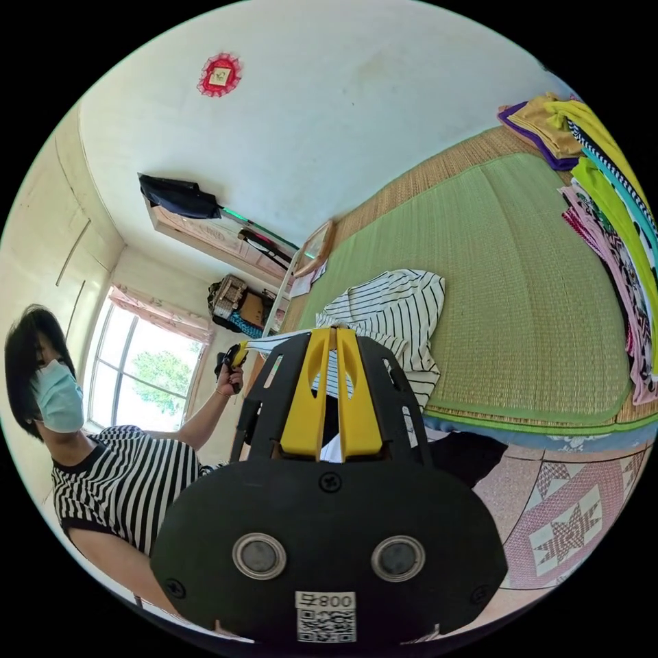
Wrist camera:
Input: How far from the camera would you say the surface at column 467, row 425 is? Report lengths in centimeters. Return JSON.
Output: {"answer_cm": 26.1}
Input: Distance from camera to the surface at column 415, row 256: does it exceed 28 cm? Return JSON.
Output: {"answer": true}
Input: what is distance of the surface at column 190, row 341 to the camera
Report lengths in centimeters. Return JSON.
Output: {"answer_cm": 270.2}
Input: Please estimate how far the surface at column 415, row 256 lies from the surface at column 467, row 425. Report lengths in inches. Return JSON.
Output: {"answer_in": 18.4}
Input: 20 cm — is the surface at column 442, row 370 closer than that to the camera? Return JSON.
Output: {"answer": false}
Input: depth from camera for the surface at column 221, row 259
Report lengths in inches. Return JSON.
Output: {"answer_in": 79.6}
